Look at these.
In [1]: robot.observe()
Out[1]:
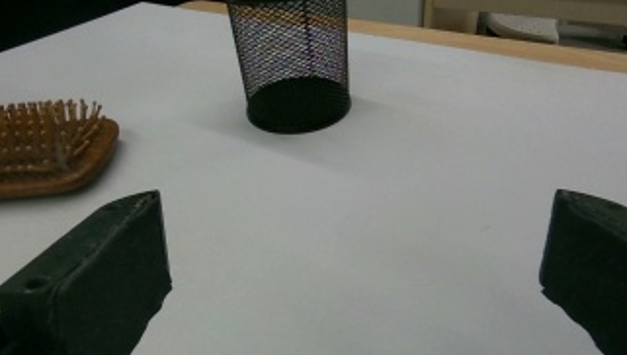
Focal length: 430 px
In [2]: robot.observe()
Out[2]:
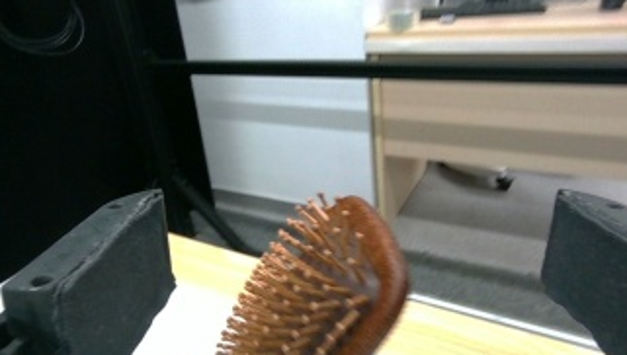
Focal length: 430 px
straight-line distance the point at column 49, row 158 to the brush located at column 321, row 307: 58.9 inches
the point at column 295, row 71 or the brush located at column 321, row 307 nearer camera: The brush located at column 321, row 307
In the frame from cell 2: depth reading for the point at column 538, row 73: 33.7 inches
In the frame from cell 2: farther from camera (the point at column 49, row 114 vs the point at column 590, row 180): The point at column 590, row 180
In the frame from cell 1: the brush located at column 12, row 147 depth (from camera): 10.7 inches
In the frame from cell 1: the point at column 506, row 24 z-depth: 69.4 inches
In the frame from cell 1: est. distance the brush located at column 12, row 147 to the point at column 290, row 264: 7.9 inches
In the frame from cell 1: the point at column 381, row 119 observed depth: 12.3 inches
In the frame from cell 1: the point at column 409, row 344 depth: 6.7 inches
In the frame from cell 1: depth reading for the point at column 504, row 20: 70.2 inches
